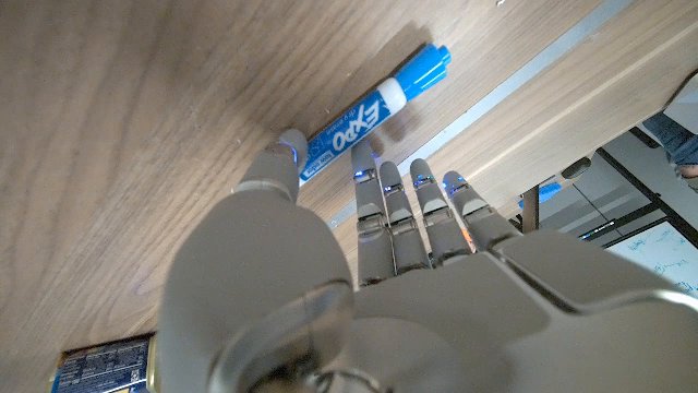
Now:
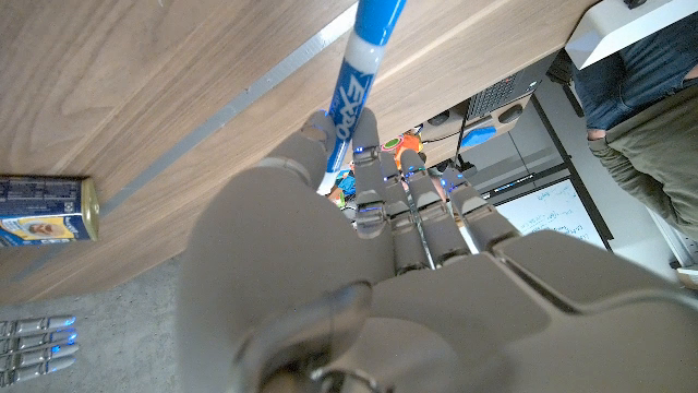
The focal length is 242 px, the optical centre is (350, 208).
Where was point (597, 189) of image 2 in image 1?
out of view
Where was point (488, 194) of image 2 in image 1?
hidden
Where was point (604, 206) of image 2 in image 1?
out of view
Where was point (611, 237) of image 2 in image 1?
out of view
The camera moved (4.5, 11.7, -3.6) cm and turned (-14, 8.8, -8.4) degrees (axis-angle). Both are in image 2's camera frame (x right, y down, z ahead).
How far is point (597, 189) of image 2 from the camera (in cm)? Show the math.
Same point in image 1: out of view, so can't triangulate
Depth by eye ≈ 155.6 cm
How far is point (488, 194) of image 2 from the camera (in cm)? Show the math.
Same point in image 1: hidden, so can't triangulate
Depth by eye ≈ 173.3 cm
